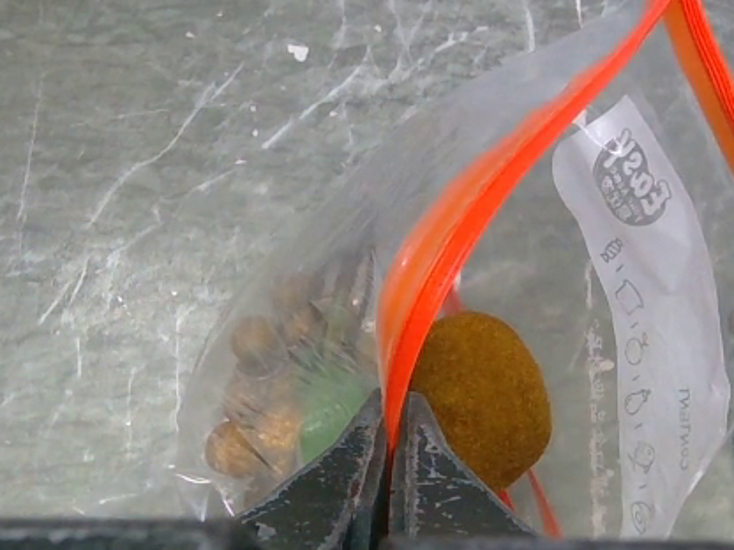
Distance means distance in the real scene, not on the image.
1. dist the point at (528,318) to the point at (228,175)?
18.5 cm.
2. Hey, which is nearer the camera, the point at (528,318) or the point at (438,448)?
The point at (438,448).
3. Checking: how far is the point at (159,356) from my camera right now?
35.5 cm.
4. Please tell me the depth of the point at (311,205) as seen from the camera.
39.4 cm.
